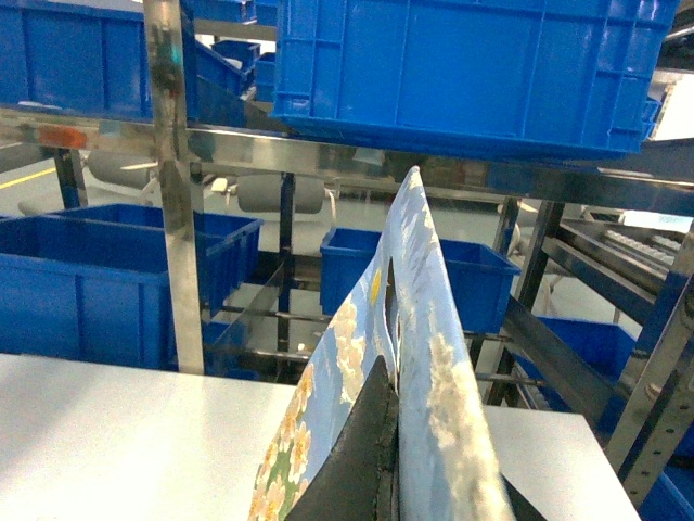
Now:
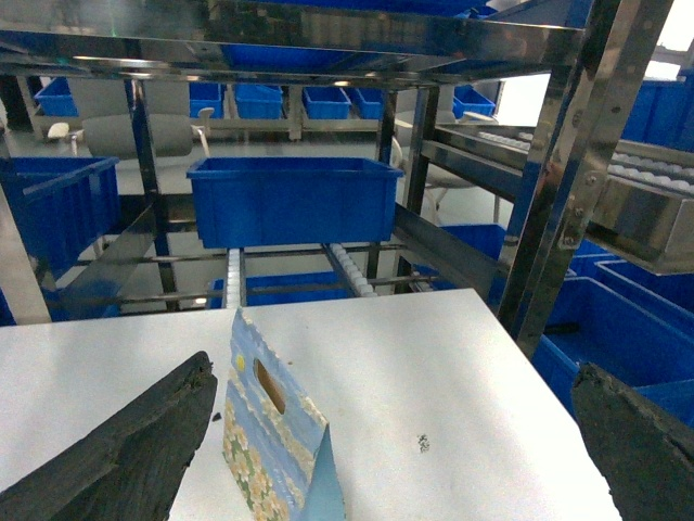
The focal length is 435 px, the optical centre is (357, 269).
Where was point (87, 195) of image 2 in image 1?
[237, 253]
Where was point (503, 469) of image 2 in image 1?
out of view
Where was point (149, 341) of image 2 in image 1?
[275, 408]
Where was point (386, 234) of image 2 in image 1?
[495, 327]
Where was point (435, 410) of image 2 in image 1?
out of view
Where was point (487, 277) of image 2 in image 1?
[602, 398]
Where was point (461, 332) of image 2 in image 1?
[564, 463]
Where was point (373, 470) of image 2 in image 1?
out of view
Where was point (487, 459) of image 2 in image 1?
out of view
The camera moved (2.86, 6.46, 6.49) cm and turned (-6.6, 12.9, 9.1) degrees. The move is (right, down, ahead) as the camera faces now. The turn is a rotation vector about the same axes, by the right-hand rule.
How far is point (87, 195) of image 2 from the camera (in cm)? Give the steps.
Same point in image 1: (237, 253)
Lens distortion: small
With the camera's turn undone = (237, 253) rotated by (6.6, -12.9, -9.1) degrees = (116, 228)
Parallax in y = 228 - 195 = 33 px
Pixels from centre = 228 - 269 = -41 px
Depth = (focal length * move down - pixels from centre * move ahead) / parallax = (435 * 6.46 - (-41) * 6.49) / 33 = (2810.1 - (-266.09)) / 33 = 3076.19 / 33 = 93.2 cm
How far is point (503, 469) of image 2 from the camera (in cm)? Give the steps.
Same point in image 1: out of view, so can't triangulate
Estimated depth: about 39.8 cm
